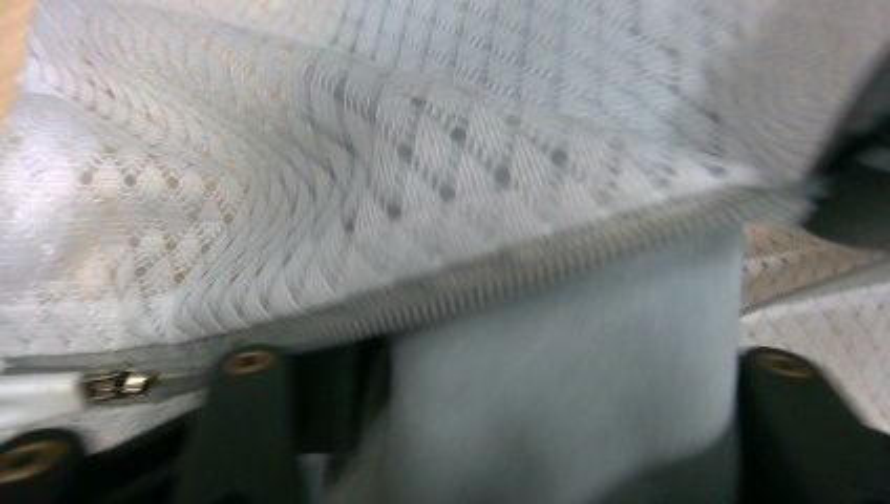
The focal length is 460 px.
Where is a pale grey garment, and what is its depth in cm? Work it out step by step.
Position in the image: (563, 397)
Edges: (393, 369), (736, 365)
Size in pixels = sqrt((736 - 393)^2 + (369 - 365)^2) = 343 px
True size: about 4.9 cm
Depth = focal length * true size / size in pixels = 460 * 4.9 / 343 = 6.6 cm
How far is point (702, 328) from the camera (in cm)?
6.2
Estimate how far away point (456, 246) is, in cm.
6.8
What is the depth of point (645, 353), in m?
0.06
